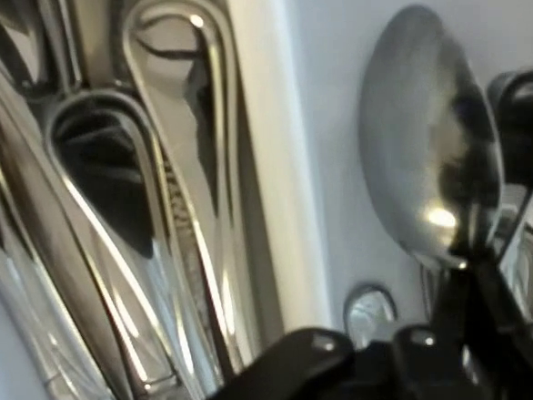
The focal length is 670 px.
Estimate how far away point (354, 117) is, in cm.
15.8
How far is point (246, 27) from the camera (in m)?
0.132
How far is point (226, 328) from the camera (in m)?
0.167
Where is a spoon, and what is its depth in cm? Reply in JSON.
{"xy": [428, 141], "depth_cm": 14.9}
